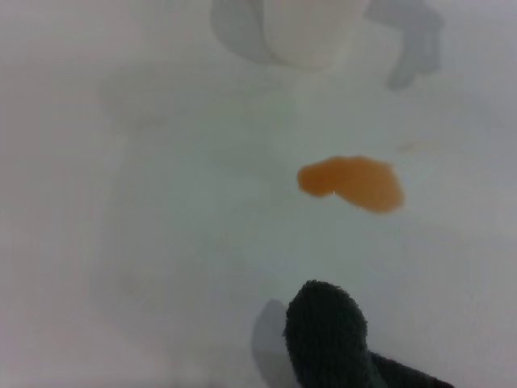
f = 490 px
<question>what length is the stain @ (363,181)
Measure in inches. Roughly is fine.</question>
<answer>~2 inches</answer>
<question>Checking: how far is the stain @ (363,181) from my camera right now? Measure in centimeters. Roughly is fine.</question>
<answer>~26 centimeters</answer>
